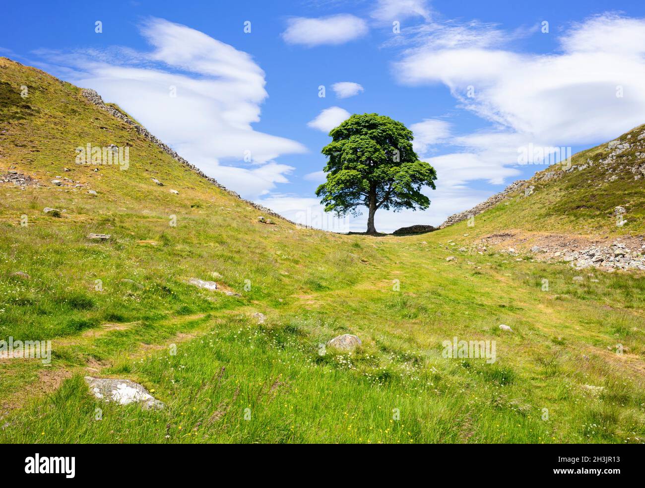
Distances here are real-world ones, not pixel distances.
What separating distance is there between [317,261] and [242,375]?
56.8 feet

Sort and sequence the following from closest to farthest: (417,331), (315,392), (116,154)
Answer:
(315,392) → (417,331) → (116,154)

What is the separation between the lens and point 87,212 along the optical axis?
22.7m

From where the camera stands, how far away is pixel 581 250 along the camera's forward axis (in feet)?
94.7

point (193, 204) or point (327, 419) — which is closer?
point (327, 419)

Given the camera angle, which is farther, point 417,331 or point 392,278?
point 392,278

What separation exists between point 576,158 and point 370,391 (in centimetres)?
6055

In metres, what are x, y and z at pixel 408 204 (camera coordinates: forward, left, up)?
(52.88, -13.87, 6.35)

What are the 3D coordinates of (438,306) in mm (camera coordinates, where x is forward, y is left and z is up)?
(17219, -6140, -3299)

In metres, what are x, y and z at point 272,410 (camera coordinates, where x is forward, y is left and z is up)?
(5.51, 0.84, -2.81)

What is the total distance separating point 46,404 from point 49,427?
0.68 m

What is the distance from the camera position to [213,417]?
5.15 meters

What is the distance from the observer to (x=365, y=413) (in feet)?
19.5

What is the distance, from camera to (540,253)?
103ft

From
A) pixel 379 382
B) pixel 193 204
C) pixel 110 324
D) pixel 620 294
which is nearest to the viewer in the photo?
pixel 379 382

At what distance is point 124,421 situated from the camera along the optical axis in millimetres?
4652

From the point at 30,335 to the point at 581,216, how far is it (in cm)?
4427

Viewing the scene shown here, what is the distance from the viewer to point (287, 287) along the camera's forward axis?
1792 centimetres

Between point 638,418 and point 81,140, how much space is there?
57017mm

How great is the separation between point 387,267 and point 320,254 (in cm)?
566

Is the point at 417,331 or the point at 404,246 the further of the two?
the point at 404,246

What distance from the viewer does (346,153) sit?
51875 millimetres
